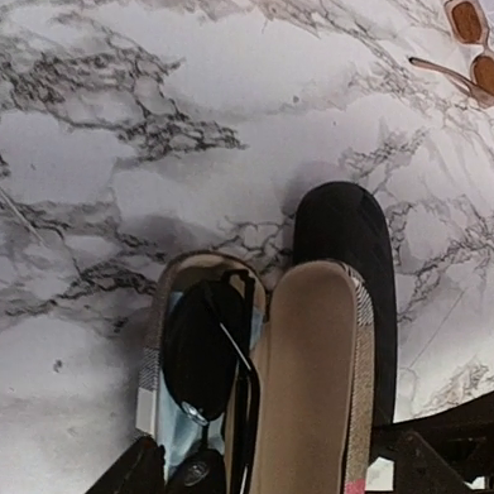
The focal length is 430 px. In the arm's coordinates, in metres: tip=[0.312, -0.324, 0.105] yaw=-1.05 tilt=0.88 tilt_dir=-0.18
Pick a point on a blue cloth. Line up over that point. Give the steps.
Blue cloth: at (177, 431)
Going straight down, the gripper lands at: (166, 410)
Error right in the picture ~ 0.004 m
Error up in the picture ~ -0.009 m
Picture right, in the arm's axes = (cos(yaw), sin(yaw)) = (cos(-1.05), sin(-1.05)) = (0.498, -0.867)
Picture up, in the arm's axes = (-sin(yaw), cos(yaw)) = (0.867, 0.498)
Move = error right * picture right + error up * picture up = 0.004 * (0.498, -0.867) + (-0.009) * (0.867, 0.498) = (-0.006, -0.008) m
Goal = tip + move = (0.312, -0.324) + (-0.006, -0.008) = (0.306, -0.332) m
Length of the move = sqrt((-0.006)**2 + (-0.008)**2) = 0.010 m
Lined up before the move (within 0.02 m)? 0.010 < 0.02, so yes
